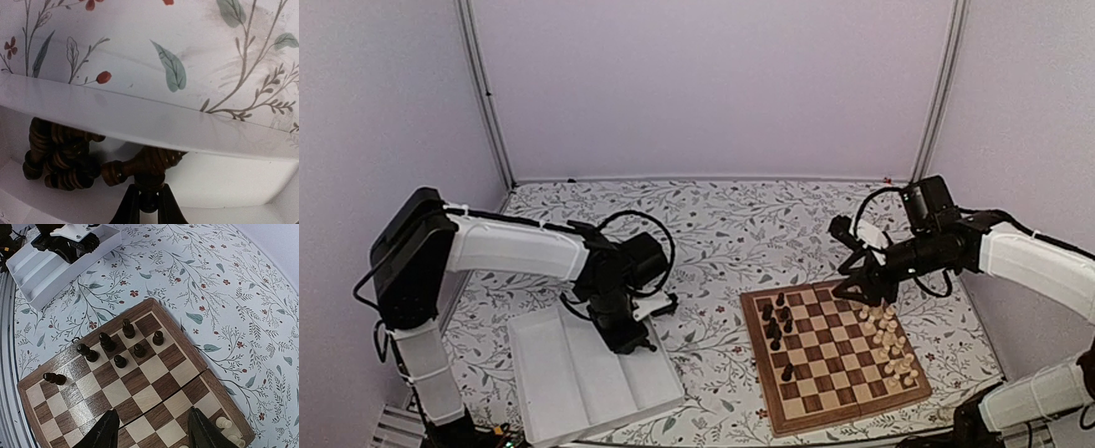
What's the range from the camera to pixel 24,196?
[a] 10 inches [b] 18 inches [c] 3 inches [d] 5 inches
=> c
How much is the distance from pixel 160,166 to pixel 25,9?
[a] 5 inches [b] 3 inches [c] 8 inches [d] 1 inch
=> a
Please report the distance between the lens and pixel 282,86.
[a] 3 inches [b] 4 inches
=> a
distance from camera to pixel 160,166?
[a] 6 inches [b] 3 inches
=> b
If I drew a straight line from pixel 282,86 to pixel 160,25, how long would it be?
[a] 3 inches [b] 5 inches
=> a
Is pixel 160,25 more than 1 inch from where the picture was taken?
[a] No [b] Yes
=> b
